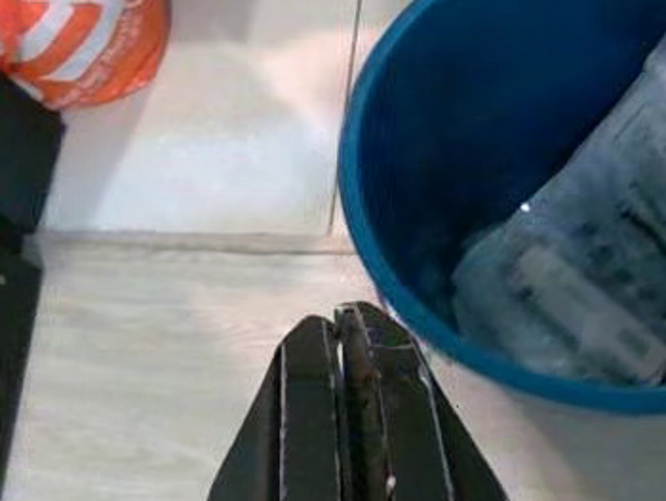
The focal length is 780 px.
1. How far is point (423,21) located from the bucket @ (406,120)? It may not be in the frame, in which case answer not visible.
~2.6 inches
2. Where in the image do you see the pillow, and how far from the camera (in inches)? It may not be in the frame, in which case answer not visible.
not visible
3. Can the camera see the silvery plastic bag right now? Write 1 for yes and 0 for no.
1
